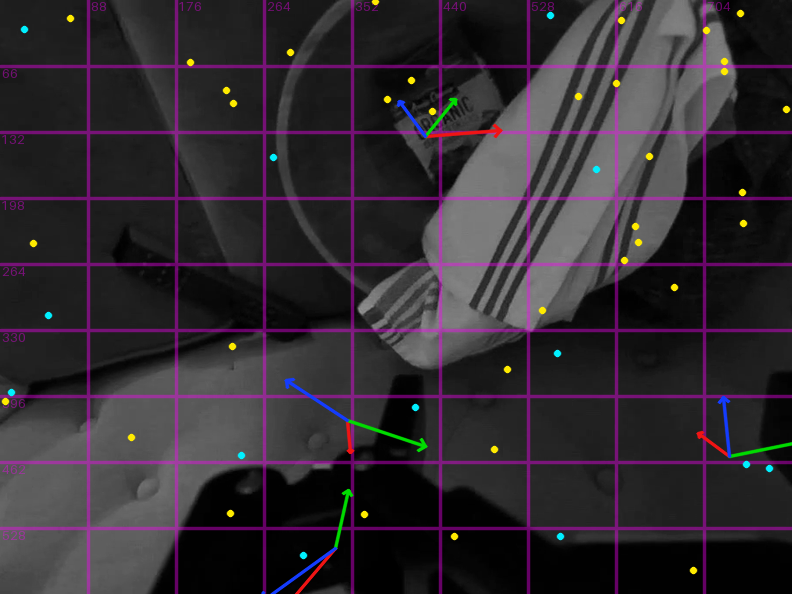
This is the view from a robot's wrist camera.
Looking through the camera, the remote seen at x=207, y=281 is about 62.3 centimeters away.
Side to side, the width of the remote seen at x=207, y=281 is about 4.5 centimeters.
